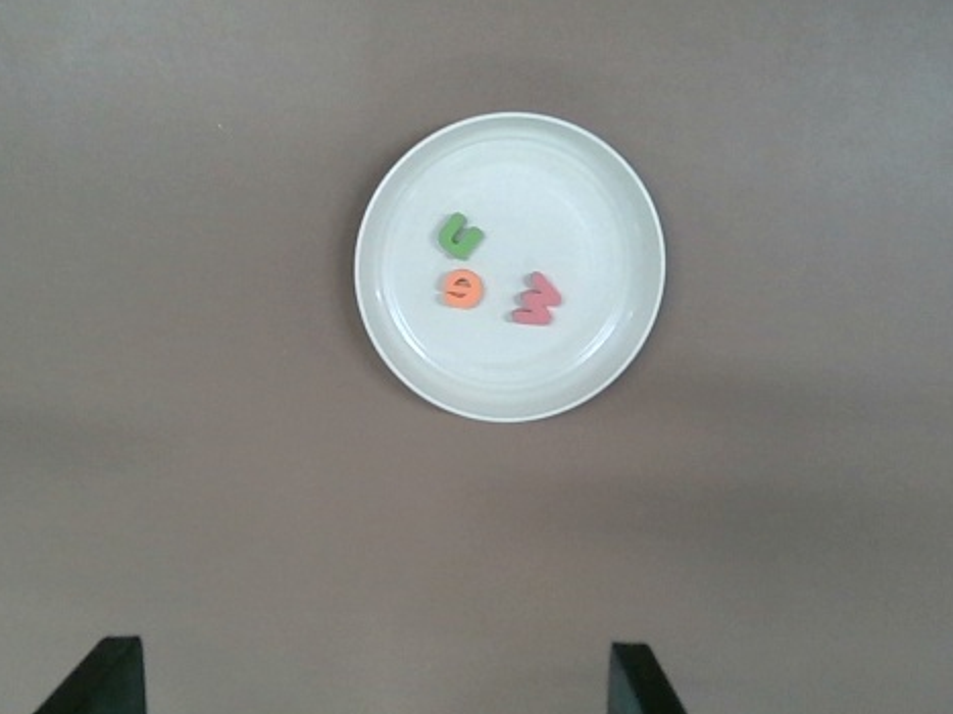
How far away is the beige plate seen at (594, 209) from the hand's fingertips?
39.8cm
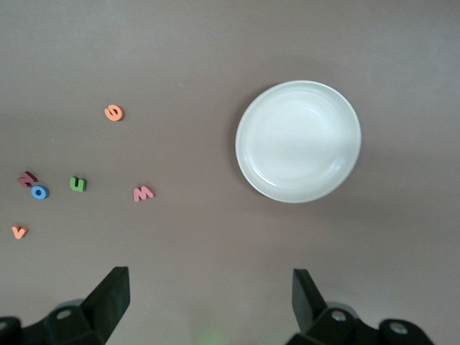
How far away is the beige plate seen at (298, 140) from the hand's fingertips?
34.0cm
